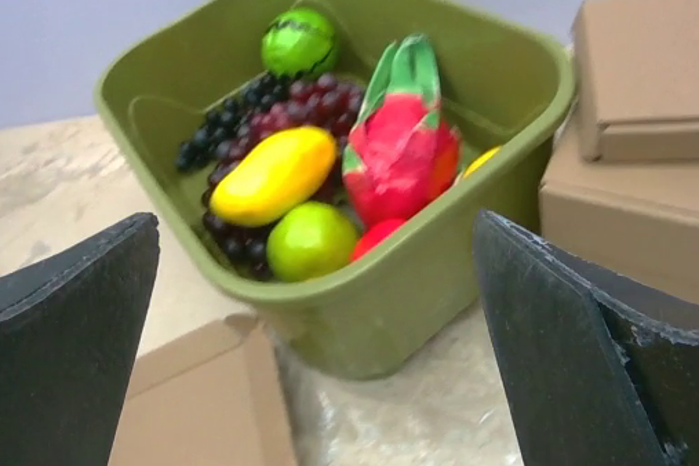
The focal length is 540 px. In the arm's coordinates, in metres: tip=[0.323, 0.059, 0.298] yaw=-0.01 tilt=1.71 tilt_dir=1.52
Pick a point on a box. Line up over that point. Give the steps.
Box: at (659, 55)
Spot straight below the gripper: below the picture
Gap right in the picture ≈ 0.171 m
Gap up in the picture ≈ 0.167 m
Picture right, in the arm's axes = (cos(yaw), sin(yaw)) = (cos(-0.01), sin(-0.01)) = (1.000, -0.010)
Picture up, in the arm's axes = (-sin(yaw), cos(yaw)) = (0.010, 1.000)
Move = gap right * picture right + gap up * picture up = 0.171 * (1.000, -0.010) + 0.167 * (0.010, 1.000) = (0.173, 0.165) m
New position = tip + move = (0.323, 0.059) + (0.173, 0.165) = (0.496, 0.224) m
Distance to move = sqrt(0.173^2 + 0.165^2) = 0.239 m
Already lined up (within 0.02 m)? 0.239 >= 0.02, so no
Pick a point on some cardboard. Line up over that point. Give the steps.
Cardboard: at (203, 414)
Spot straight below the gripper: below the picture
Gap right in the picture ≈ -0.182 m
Gap up in the picture ≈ 0.079 m
Picture right, in the arm's axes = (cos(yaw), sin(yaw)) = (cos(-0.01), sin(-0.01)) = (1.000, -0.010)
Picture up, in the arm's axes = (-sin(yaw), cos(yaw)) = (0.010, 1.000)
Move = gap right * picture right + gap up * picture up = -0.182 * (1.000, -0.010) + 0.079 * (0.010, 1.000) = (-0.181, 0.081) m
New position = tip + move = (0.323, 0.059) + (-0.181, 0.081) = (0.142, 0.140) m
Distance to move = sqrt((-0.181)^2 + 0.081^2) = 0.198 m
Already lined up (within 0.02 m)? 0.198 >= 0.02, so no
